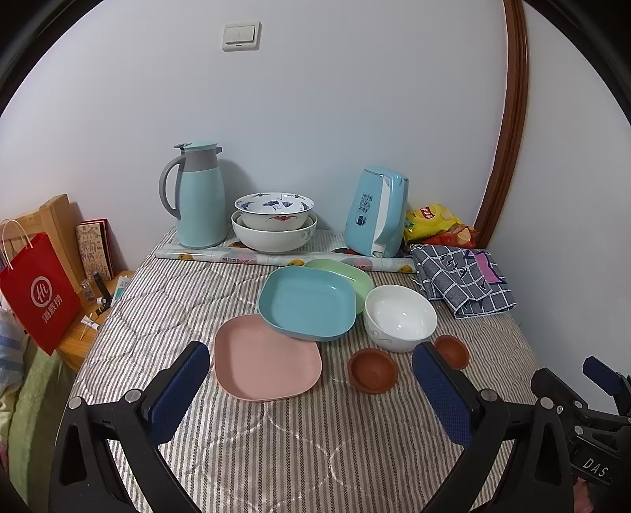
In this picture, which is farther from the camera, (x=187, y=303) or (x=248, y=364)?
(x=187, y=303)

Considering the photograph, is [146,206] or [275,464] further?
[146,206]

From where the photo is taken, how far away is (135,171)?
51.4 centimetres

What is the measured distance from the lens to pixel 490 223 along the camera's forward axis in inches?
25.35

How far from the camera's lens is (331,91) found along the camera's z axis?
18.23 inches

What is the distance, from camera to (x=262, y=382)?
0.297 meters

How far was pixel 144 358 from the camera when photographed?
0.290 meters

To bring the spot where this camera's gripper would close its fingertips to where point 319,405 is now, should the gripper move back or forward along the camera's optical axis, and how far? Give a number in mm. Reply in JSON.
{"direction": "forward", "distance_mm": 150}

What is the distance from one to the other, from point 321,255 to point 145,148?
1.860ft

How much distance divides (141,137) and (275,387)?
2.268 ft

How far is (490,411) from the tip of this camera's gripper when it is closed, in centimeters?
9.7

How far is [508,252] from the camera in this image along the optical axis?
1.905 ft

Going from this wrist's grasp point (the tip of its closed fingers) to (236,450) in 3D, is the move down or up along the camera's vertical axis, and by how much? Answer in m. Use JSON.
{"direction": "down", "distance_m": 0.170}

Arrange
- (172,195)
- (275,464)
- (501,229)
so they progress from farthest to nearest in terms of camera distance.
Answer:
1. (501,229)
2. (172,195)
3. (275,464)

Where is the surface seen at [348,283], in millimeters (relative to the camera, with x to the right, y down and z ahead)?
(59, 15, 394)

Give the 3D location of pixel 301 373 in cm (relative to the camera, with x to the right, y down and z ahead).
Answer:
(-1.4, 13.5, 31.2)

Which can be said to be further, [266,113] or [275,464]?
[266,113]

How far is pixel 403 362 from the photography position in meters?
0.347

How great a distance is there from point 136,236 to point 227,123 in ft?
1.509

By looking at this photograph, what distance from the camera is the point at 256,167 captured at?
0.566m

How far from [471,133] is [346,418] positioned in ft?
2.574

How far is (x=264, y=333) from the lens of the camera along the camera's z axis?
1.174 feet

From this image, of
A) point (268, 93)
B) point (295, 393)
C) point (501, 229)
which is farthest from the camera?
point (501, 229)

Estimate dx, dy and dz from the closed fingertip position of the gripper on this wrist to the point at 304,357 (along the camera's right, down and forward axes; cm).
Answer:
(-1.1, 8.3, 20.0)

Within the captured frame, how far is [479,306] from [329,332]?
1.255 feet

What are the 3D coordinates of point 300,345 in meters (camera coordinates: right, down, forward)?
(-0.017, 0.104, 0.345)

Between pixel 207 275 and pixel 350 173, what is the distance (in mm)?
432
